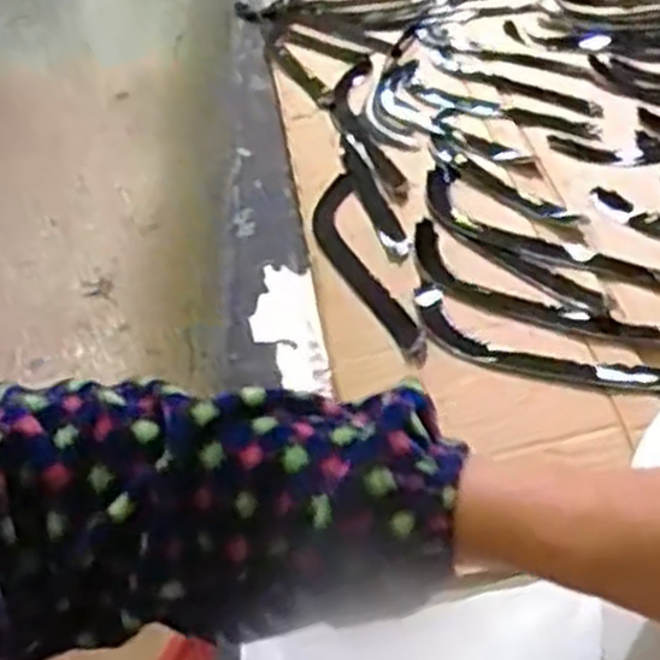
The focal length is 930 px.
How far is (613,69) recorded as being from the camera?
83.1 centimetres

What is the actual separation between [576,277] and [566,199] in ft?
0.27

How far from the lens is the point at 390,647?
46.4 cm

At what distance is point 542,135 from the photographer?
762 millimetres

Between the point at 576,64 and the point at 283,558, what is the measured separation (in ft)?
2.17

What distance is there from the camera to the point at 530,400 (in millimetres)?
553

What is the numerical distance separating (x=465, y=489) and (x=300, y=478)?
5.5cm

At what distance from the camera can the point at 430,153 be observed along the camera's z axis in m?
0.77

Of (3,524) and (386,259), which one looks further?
(386,259)

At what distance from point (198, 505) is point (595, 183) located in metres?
0.48

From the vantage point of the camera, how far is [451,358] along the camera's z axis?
58.9cm

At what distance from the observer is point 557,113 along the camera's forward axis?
2.575 ft

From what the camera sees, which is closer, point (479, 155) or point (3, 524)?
point (3, 524)

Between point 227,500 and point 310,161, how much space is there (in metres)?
0.51

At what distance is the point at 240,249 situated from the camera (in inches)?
29.31

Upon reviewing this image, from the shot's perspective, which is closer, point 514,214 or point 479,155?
point 514,214

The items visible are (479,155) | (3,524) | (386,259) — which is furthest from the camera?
(479,155)

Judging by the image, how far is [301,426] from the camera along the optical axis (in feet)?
1.07

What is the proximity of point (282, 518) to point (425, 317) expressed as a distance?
1.024ft

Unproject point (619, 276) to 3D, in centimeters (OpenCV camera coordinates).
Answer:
(19.8, -3.7, 61.9)

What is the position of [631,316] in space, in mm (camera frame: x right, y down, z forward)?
(197, -9, 588)

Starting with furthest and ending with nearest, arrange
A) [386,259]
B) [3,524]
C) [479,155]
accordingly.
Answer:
[479,155] > [386,259] > [3,524]

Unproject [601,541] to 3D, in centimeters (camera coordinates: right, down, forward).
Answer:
(8.8, 6.8, 29.1)
